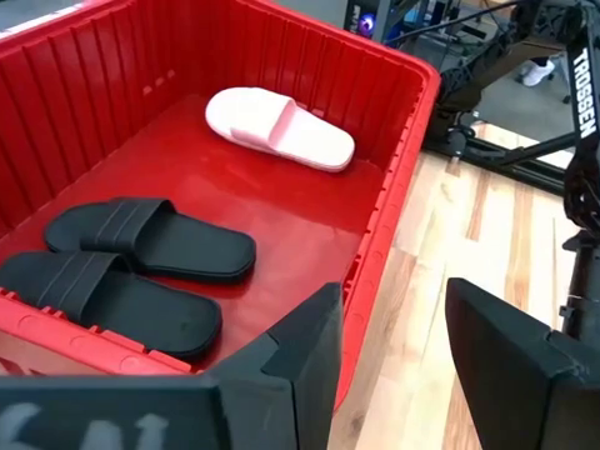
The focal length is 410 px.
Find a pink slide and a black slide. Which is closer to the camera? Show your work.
Pink slide: pixel (256, 118), depth ~ 64.3 cm
Black slide: pixel (174, 245), depth ~ 49.1 cm
Compare the depths: 49.1 < 64.3
Closer: black slide
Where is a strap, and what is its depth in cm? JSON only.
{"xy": [65, 295], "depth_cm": 38.9}
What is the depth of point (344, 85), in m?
0.66
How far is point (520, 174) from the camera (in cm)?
81.8
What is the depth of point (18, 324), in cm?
23.4
